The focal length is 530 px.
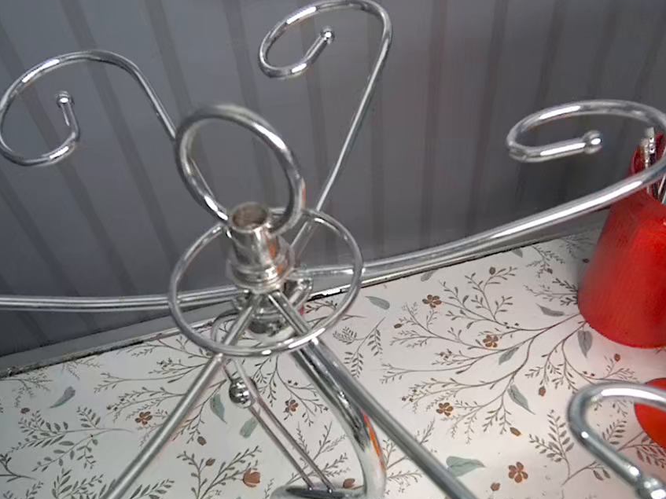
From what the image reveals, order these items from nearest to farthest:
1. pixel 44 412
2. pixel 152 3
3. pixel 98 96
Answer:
pixel 152 3 < pixel 98 96 < pixel 44 412

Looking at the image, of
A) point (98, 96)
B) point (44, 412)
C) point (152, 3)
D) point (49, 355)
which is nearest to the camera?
point (152, 3)

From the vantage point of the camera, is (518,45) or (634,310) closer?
(634,310)

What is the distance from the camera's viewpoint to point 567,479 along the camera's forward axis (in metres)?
0.415

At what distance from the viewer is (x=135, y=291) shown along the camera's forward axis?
0.588m

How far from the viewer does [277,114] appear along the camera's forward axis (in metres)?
0.503

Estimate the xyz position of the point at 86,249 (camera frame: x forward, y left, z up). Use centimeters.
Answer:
(54.0, 24.7, -0.4)

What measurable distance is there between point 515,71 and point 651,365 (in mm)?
291

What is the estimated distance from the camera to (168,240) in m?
0.559

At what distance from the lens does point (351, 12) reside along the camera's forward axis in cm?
46.6

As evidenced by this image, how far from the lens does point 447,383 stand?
493mm

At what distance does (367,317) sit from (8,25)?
1.239 ft

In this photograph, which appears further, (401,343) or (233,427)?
(401,343)

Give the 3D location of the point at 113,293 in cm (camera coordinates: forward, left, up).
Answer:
(58.3, 24.0, -4.9)

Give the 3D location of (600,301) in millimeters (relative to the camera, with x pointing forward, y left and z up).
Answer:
(503, -257, -49)

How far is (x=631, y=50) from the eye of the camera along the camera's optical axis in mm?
548

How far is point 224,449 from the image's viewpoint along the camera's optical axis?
46.6 centimetres

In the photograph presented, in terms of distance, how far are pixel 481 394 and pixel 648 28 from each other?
36.4 centimetres

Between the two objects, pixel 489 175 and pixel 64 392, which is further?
pixel 489 175

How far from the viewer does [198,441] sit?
0.473m

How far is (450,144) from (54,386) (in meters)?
0.469

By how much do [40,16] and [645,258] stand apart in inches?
19.75

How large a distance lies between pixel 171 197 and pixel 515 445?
1.265 ft
